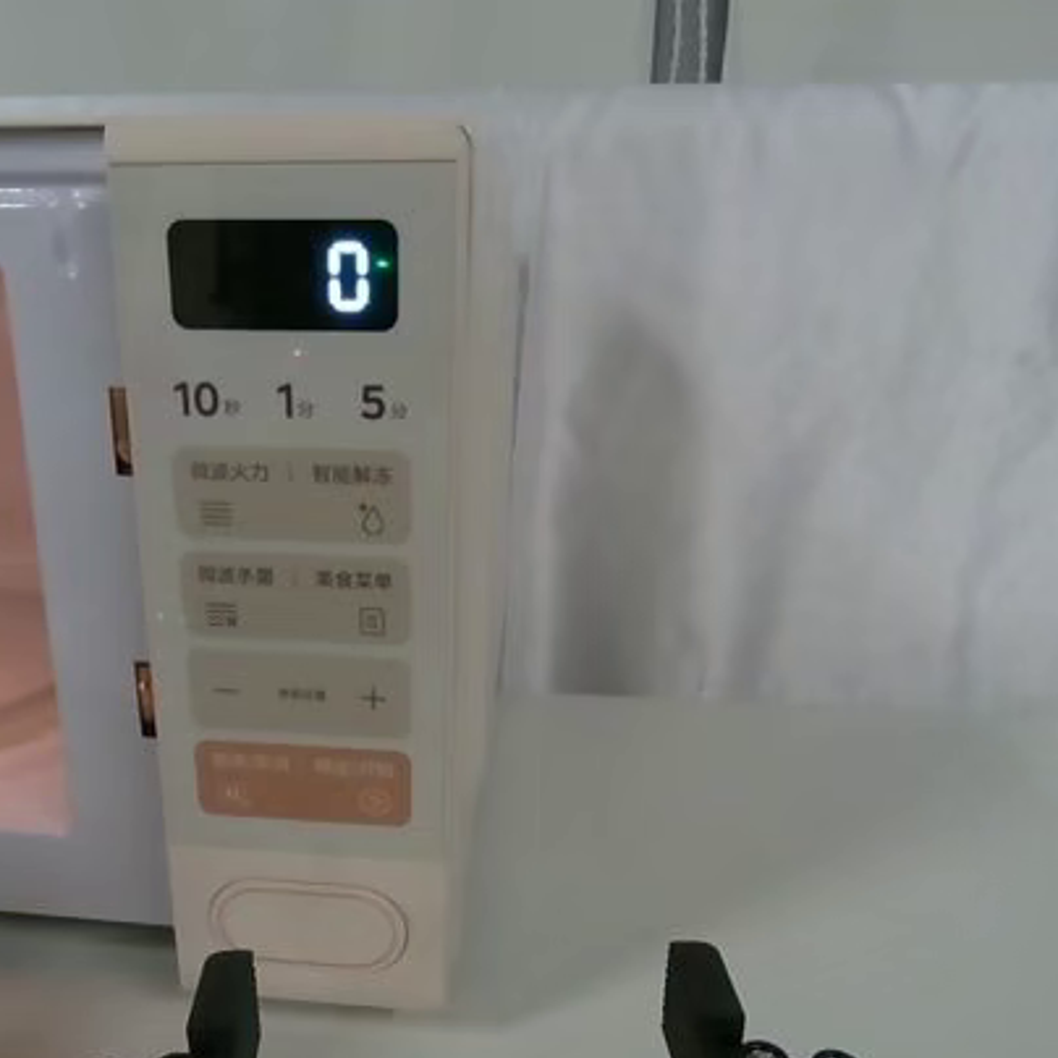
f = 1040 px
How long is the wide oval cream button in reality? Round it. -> roughly 6 centimetres
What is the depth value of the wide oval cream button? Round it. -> roughly 30 centimetres
